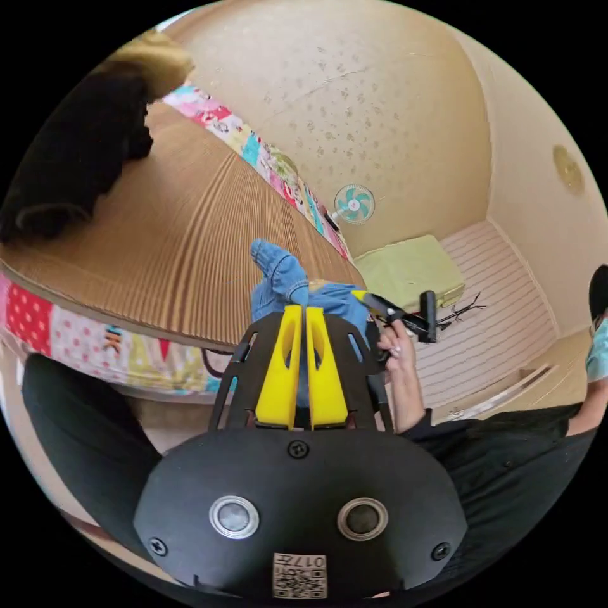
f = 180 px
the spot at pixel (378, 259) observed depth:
2.177 m
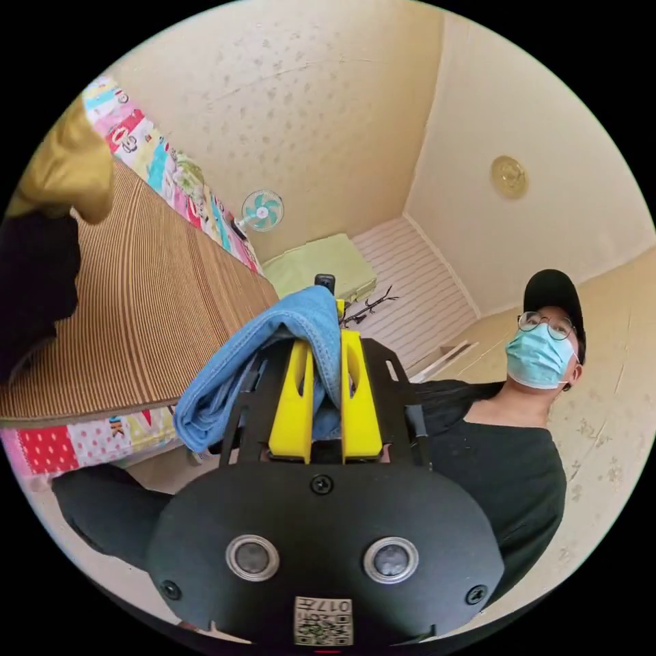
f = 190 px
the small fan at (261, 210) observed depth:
1.345 m
